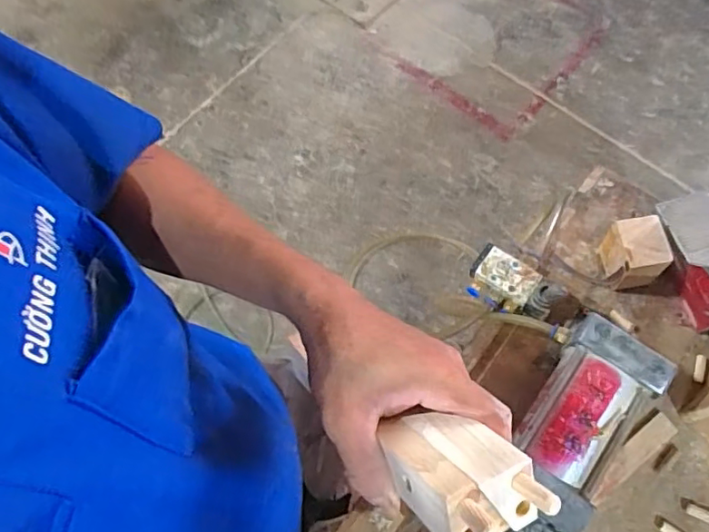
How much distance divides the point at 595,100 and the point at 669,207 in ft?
3.909

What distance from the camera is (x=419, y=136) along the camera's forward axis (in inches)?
65.41

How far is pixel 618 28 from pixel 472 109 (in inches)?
22.60

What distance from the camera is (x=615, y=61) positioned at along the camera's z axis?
1.673m

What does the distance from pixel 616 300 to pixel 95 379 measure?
1.754ft

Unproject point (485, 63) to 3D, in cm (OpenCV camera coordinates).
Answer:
(41.3, -63.2, 171.4)

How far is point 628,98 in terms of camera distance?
5.308 feet

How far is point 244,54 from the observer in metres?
1.837

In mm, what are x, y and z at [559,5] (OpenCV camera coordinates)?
(672, -848, 1759)

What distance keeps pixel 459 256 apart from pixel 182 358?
119.7 centimetres

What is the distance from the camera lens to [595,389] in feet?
1.607

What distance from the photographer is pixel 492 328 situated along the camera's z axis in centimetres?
61.3

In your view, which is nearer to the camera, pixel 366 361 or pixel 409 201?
pixel 366 361

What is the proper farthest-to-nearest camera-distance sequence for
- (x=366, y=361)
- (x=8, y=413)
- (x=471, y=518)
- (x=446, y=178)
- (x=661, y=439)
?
(x=446, y=178), (x=661, y=439), (x=366, y=361), (x=471, y=518), (x=8, y=413)

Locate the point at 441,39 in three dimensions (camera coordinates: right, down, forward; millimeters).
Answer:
(282, -714, 1755)

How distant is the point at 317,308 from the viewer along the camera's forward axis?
0.358 meters

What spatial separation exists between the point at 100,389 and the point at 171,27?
188.6cm

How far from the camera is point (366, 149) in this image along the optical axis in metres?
1.654

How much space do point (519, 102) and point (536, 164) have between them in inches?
8.78

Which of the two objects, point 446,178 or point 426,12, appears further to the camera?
point 426,12

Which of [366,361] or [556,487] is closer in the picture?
[366,361]

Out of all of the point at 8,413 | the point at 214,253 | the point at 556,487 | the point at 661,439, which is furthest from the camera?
the point at 661,439

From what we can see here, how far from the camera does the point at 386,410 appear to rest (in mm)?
339
